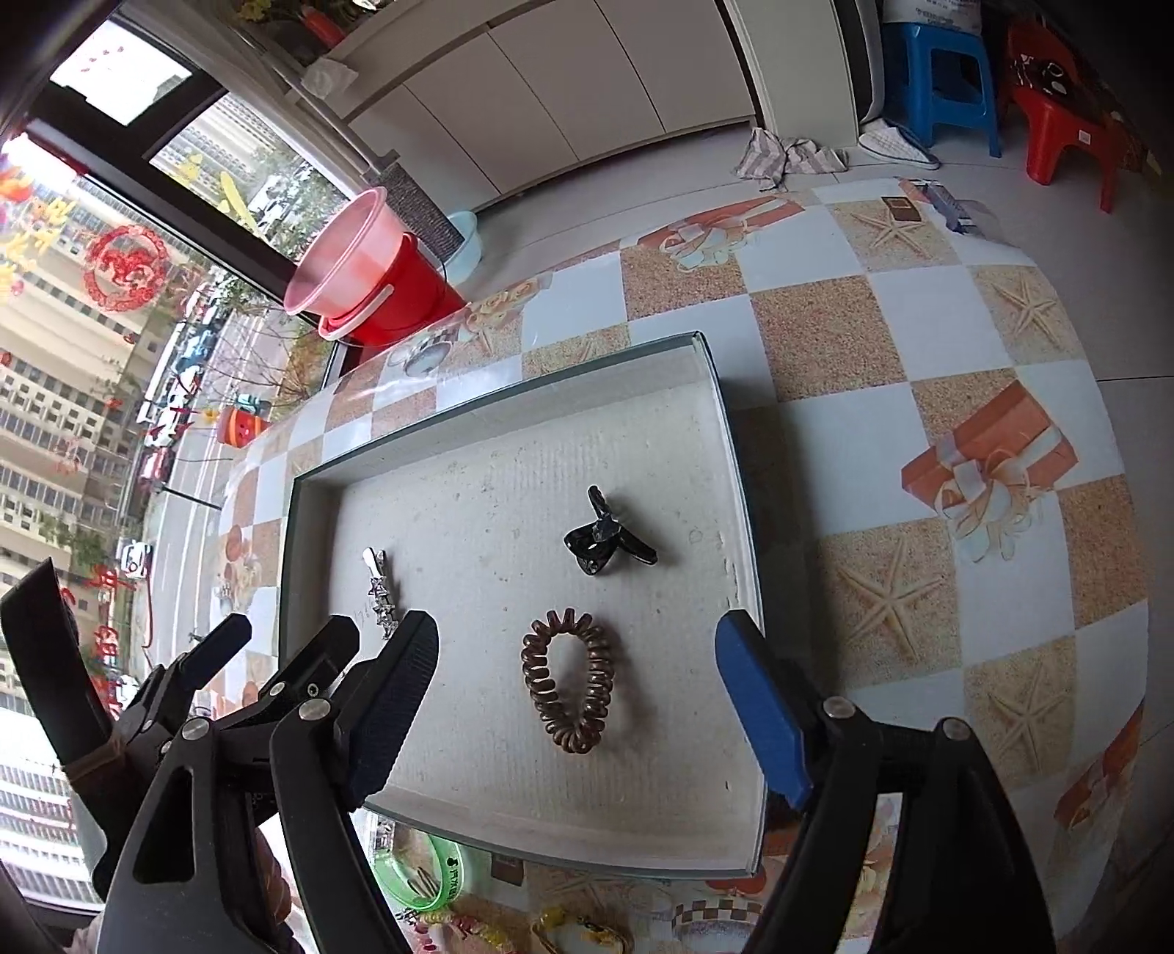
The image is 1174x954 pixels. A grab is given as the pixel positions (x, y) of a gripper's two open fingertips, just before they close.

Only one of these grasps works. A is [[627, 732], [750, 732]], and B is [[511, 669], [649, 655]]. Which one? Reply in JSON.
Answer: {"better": "B", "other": "misses"}

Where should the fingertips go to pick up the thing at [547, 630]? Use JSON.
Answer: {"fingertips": [[517, 679], [643, 679]]}

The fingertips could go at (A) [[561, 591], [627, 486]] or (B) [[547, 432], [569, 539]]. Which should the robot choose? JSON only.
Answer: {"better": "A", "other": "finger_hits_object"}

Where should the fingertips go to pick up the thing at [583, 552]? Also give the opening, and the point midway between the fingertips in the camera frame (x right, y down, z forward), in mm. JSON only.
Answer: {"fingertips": [[608, 498], [619, 591]], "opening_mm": 42, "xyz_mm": [17, 18, 193]}

